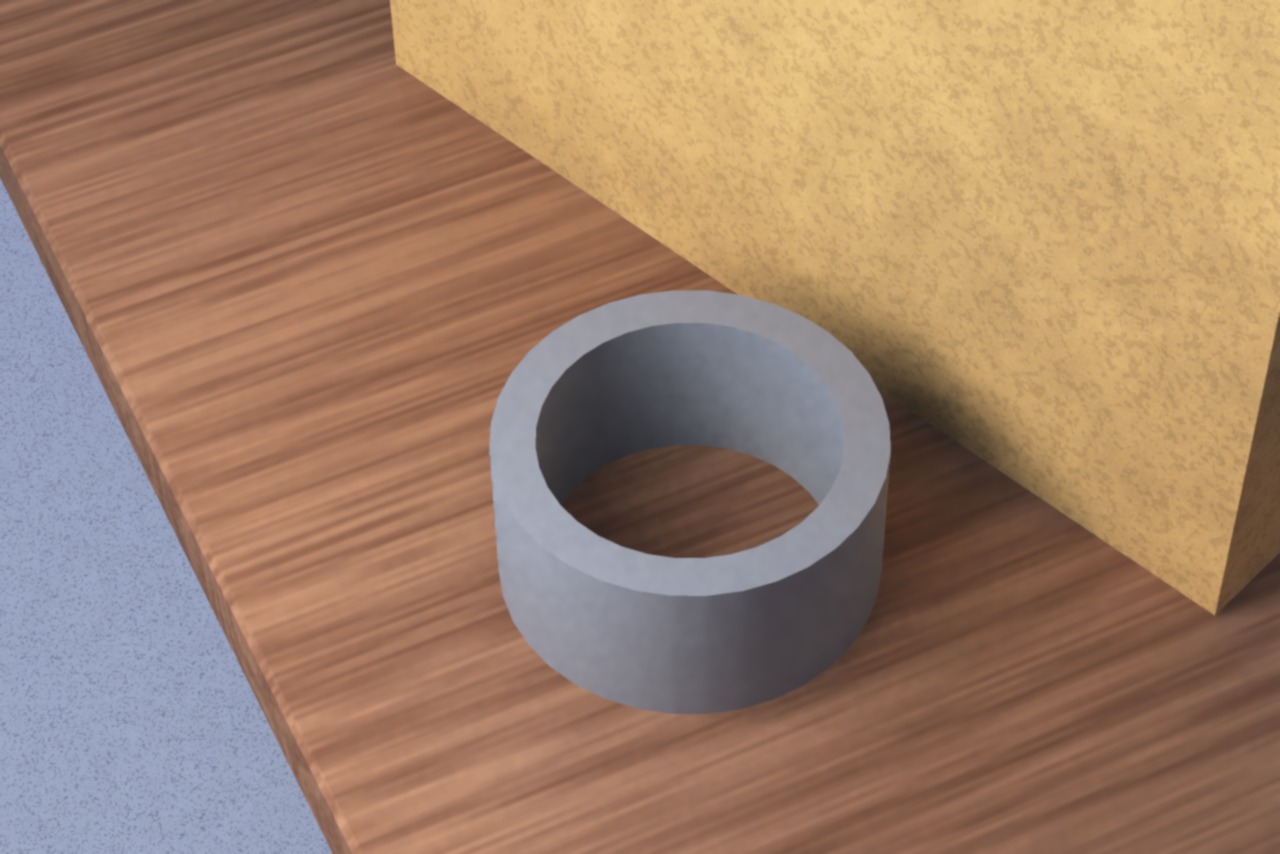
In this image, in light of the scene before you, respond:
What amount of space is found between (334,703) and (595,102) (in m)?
0.190

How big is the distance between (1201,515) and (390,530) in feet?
0.680

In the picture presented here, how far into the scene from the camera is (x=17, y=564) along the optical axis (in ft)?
5.142

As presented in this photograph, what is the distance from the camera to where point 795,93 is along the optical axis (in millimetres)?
783

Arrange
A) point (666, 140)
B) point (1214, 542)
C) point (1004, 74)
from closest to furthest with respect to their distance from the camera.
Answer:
point (1004, 74) → point (1214, 542) → point (666, 140)

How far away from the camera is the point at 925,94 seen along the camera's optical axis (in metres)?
0.745

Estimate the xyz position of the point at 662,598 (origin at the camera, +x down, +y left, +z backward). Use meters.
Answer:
(0.040, -0.005, -0.731)

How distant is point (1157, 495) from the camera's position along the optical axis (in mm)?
772

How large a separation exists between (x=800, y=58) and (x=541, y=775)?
0.619 feet

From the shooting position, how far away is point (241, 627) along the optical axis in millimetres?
787

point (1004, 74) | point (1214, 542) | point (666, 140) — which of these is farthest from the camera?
point (666, 140)

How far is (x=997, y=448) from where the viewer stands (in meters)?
0.811

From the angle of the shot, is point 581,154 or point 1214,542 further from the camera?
point 581,154

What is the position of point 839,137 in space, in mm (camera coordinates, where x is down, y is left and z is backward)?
(-73, -50, -780)

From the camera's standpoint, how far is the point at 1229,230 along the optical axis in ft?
2.277

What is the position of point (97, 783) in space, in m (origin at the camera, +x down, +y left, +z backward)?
(0.170, 0.259, -1.480)

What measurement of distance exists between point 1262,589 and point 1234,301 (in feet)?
0.362

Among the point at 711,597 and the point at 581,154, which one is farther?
the point at 581,154

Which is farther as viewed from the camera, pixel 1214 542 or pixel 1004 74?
pixel 1214 542

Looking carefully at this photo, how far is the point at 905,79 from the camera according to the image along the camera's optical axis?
29.41 inches

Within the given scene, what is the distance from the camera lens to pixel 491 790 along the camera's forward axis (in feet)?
2.468

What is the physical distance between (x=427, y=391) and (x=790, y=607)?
14.2 centimetres
